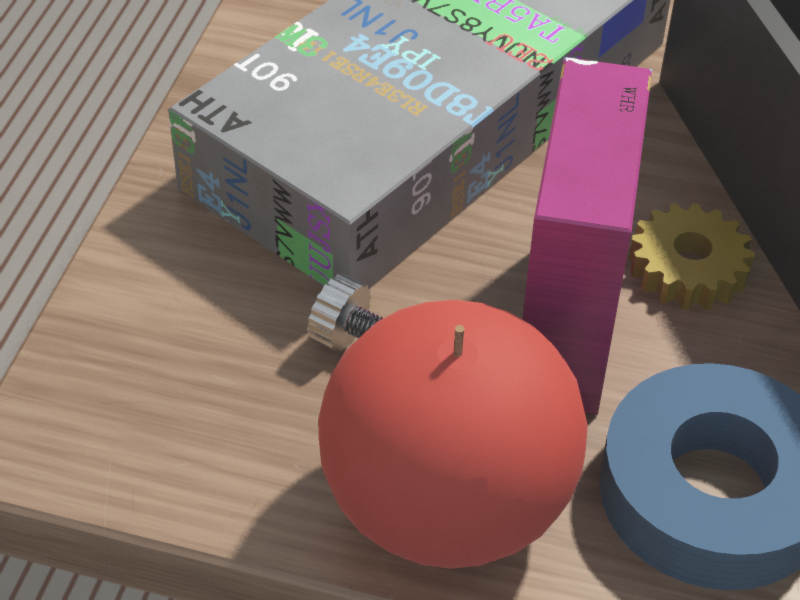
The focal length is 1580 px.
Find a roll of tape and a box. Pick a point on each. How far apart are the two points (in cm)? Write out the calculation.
Roll of tape: pixel (687, 515), depth ≈ 45.5 cm
Box: pixel (586, 215), depth ≈ 44.4 cm
Offset across the image ≈ 9.1 cm
Depth offset = 45.5 - 44.4 = 1.1 cm
Straight-line distance = √(offset across the image² + depth offset²) = √(9.1² + 1.1²) = 9.2 cm
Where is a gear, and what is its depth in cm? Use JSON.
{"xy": [685, 273], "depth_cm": 53.2}
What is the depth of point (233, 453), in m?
0.490
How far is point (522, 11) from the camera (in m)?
0.578
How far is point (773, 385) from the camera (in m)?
0.488
